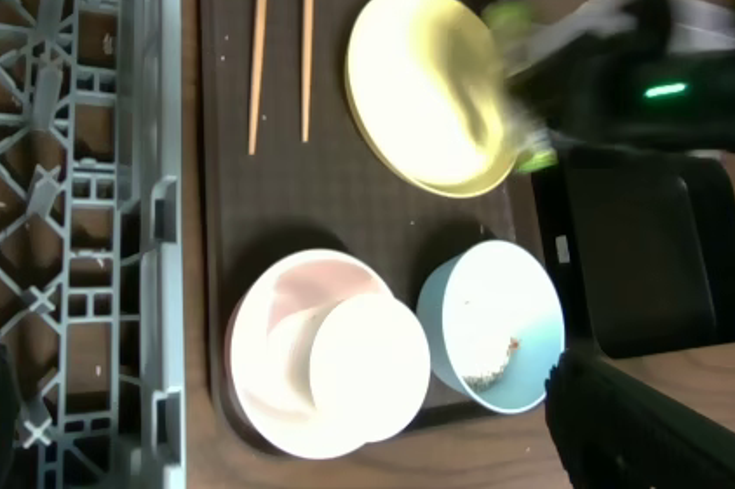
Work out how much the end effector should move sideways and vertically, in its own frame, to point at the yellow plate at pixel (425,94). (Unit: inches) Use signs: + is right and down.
[4.7, 3.0]
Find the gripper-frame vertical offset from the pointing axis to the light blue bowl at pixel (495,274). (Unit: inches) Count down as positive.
7.4
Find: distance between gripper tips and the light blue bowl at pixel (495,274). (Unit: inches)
15.1
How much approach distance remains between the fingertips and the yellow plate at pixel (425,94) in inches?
15.5
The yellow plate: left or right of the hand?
right
